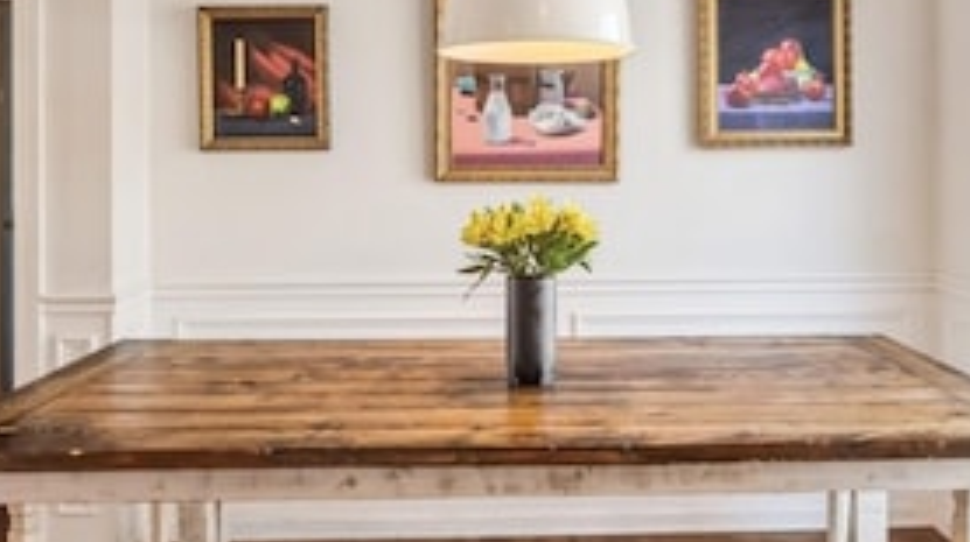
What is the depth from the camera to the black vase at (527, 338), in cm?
239.1
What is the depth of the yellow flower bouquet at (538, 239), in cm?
237.1
